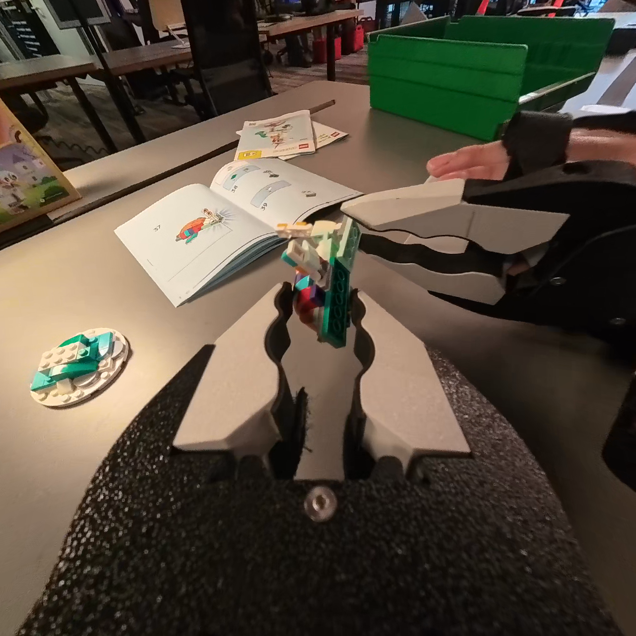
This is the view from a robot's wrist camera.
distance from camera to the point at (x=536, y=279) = 14.0 cm
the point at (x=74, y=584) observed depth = 4.3 cm
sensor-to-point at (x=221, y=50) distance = 159.5 cm
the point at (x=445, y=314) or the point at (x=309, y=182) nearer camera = the point at (x=445, y=314)
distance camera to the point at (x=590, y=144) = 11.8 cm
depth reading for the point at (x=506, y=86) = 33.7 cm
